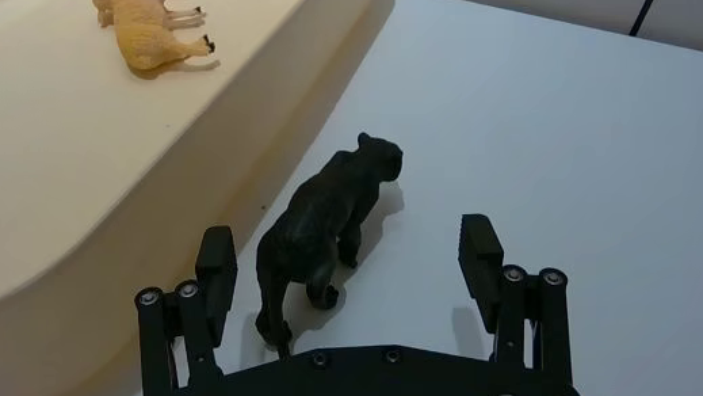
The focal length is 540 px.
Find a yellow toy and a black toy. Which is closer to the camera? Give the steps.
Yellow toy: pixel (129, 4), depth ≈ 31.8 cm
Black toy: pixel (316, 232), depth ≈ 18.6 cm
Comparison: 18.6 < 31.8
Closer: black toy
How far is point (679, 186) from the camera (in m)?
0.268
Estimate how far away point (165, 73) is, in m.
0.319
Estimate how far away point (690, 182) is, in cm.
27.0
